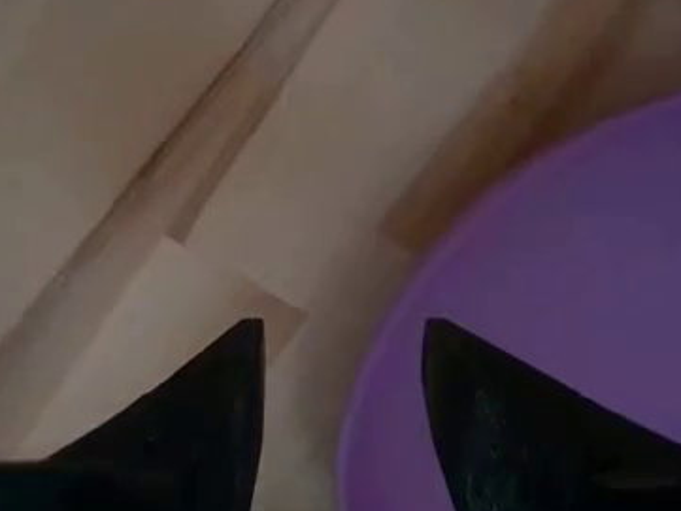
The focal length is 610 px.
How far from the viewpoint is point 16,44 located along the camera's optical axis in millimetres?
121

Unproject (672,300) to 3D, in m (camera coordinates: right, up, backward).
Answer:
(0.103, -0.014, -0.197)

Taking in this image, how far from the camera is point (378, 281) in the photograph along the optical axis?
0.563 ft

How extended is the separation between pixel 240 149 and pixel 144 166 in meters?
0.02

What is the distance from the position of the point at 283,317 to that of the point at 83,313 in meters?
0.05

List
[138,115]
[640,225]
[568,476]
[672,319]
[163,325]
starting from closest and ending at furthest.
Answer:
[568,476] < [138,115] < [163,325] < [640,225] < [672,319]

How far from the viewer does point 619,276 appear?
0.615ft

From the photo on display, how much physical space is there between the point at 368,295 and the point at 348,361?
0.02m

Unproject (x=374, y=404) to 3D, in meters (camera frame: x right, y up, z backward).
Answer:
(0.009, -0.041, -0.170)

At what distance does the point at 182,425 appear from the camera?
0.218 ft

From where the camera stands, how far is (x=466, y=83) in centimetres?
15.6

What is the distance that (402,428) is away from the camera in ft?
0.60

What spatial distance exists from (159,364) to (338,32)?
97 mm

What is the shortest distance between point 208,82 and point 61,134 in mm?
35

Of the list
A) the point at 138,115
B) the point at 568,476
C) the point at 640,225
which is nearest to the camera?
the point at 568,476

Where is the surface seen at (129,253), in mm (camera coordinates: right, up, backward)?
(-52, 0, -147)

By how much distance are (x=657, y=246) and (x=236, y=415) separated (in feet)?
0.51

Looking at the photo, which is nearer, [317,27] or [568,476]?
[568,476]

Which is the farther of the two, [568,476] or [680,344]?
[680,344]

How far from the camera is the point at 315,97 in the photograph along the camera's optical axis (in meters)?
0.14

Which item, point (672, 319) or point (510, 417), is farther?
point (672, 319)

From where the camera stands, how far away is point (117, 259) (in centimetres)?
14.7

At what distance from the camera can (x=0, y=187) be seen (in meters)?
0.13
